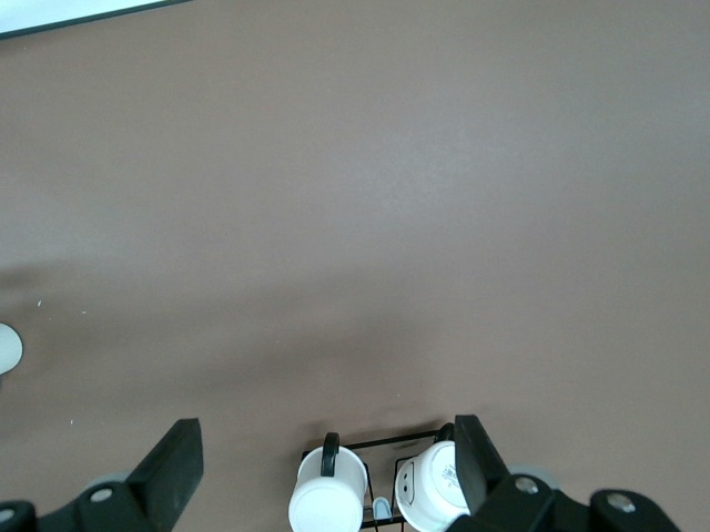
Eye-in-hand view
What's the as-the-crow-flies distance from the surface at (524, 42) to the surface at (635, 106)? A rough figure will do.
~18 cm

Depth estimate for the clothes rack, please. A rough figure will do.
no clothes rack in this image

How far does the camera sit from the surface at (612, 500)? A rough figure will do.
~10 cm

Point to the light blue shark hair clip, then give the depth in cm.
not visible

